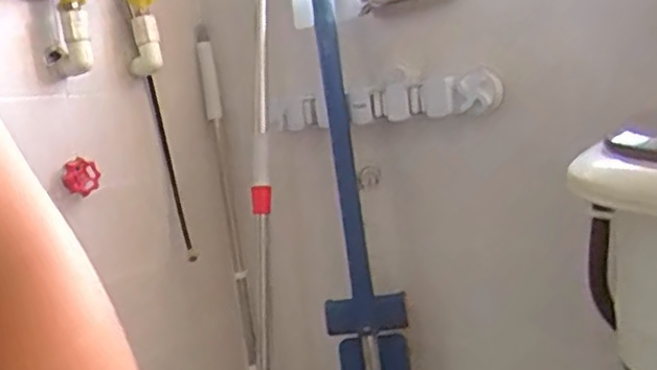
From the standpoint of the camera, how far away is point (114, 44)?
111.0 centimetres

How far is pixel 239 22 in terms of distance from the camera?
112.8 cm

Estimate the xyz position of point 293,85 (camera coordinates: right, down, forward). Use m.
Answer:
(-0.057, -0.162, 1.095)

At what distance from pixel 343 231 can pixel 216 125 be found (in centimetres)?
34.6

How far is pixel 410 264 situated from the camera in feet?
3.558

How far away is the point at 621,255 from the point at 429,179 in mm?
406

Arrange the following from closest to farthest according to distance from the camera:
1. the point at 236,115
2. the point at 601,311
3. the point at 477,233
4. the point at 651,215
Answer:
the point at 651,215 < the point at 601,311 < the point at 477,233 < the point at 236,115

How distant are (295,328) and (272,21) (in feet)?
1.731

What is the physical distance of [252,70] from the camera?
3.635 feet

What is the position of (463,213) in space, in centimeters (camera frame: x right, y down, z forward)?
(19.1, 4.1, 95.4)

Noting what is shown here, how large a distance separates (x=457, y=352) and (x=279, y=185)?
420 mm

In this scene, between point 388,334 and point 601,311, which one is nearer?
point 601,311

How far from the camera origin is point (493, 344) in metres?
0.977

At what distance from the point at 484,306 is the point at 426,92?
32.0cm

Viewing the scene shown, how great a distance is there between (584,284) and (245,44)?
2.158 feet

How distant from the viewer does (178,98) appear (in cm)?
123.8

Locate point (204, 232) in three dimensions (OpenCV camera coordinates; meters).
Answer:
(-0.227, 0.087, 1.235)

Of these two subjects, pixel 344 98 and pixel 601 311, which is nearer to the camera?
pixel 601 311

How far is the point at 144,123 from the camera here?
1.148 meters

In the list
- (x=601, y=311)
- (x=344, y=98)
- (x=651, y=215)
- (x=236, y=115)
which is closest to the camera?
(x=651, y=215)

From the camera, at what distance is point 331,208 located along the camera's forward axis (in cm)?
106.1

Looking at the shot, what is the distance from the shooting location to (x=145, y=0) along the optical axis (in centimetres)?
106.2

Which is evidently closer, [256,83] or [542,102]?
[542,102]
